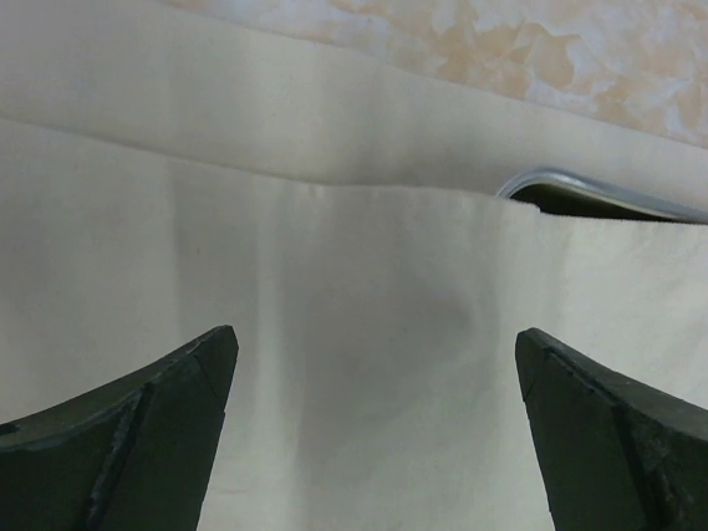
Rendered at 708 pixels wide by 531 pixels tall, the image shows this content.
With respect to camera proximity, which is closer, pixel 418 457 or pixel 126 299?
pixel 126 299

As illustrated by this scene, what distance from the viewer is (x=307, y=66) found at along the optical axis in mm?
192

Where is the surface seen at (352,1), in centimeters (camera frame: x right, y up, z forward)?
(0.0, 10.7, 19.8)

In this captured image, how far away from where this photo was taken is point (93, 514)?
7.7cm

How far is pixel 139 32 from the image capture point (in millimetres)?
173

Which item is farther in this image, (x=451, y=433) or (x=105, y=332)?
(x=451, y=433)

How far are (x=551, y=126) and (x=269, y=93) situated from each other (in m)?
0.134

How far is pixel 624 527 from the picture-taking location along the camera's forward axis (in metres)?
0.082

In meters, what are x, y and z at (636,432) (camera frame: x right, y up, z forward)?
(0.047, -0.028, 0.078)

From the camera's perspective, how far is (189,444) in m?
0.115

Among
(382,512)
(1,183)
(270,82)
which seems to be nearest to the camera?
(1,183)

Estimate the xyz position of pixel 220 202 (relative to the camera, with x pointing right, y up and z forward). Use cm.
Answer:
(-5.0, 2.4, 18.4)

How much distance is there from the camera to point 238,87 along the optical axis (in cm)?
18.4

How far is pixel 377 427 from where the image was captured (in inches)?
8.19

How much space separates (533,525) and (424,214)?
167 millimetres

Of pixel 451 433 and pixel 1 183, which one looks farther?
pixel 451 433

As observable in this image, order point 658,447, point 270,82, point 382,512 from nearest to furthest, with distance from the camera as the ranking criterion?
point 658,447
point 270,82
point 382,512

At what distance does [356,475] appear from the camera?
0.674ft

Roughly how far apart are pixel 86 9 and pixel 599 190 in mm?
193

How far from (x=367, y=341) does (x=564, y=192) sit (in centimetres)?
9.8

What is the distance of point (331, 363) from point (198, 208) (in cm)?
8.0

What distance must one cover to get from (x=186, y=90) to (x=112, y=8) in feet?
0.112

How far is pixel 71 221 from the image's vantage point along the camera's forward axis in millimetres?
169
